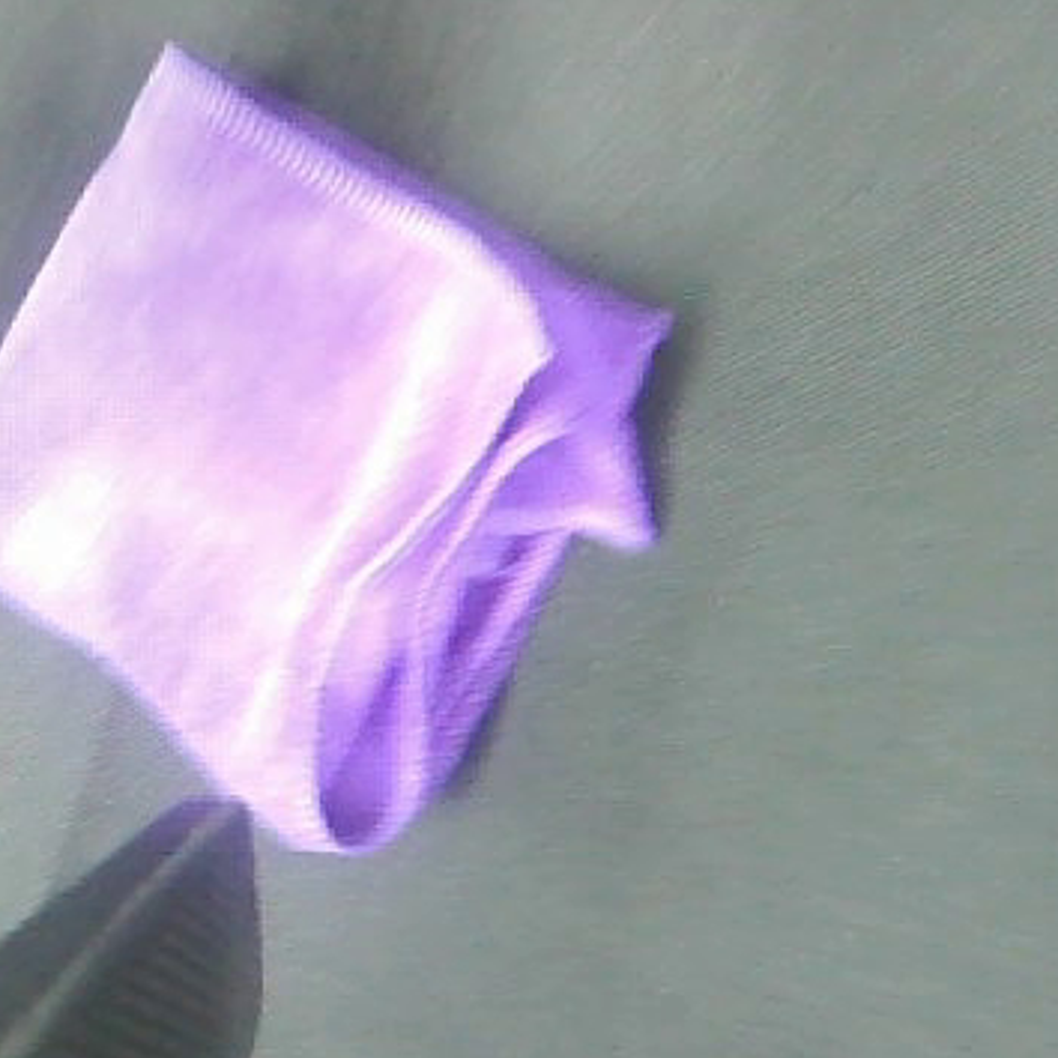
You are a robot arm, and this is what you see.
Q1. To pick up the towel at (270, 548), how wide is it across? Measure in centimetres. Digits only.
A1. 15.9

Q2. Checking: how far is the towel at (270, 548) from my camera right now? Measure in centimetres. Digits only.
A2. 37.6

